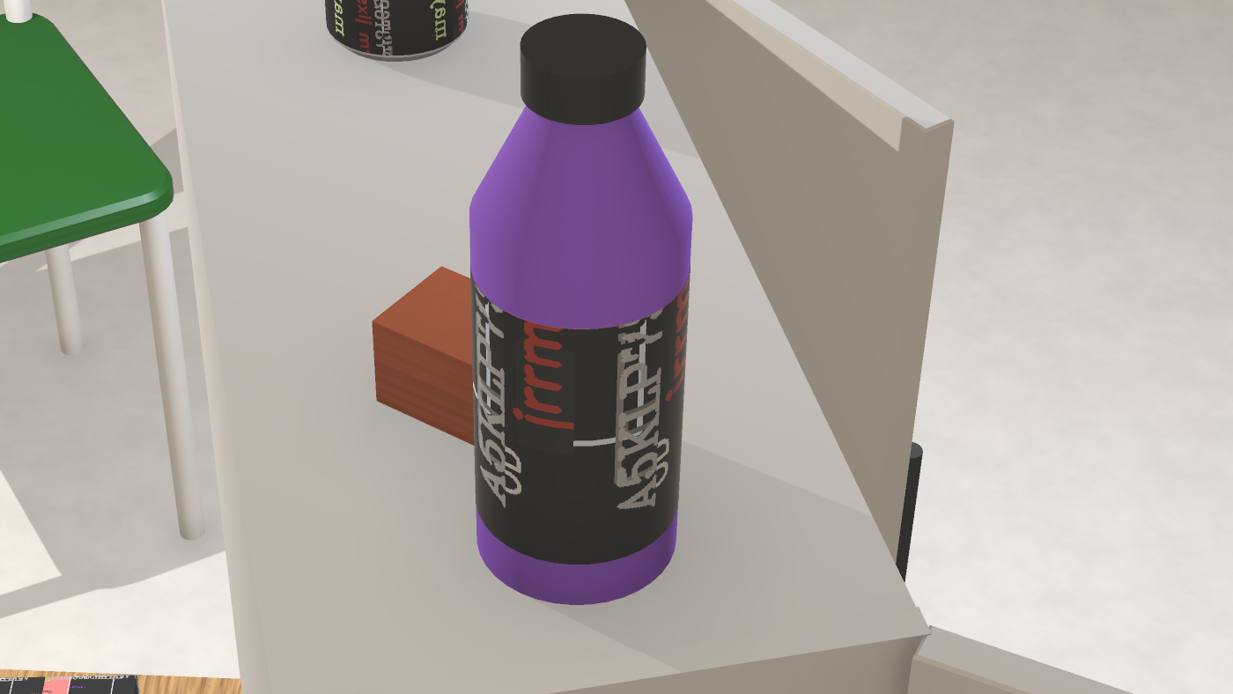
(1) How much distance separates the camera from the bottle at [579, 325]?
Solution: 55.0 cm
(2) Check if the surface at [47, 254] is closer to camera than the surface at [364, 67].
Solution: no
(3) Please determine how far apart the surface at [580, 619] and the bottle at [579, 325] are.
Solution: 9.5 cm
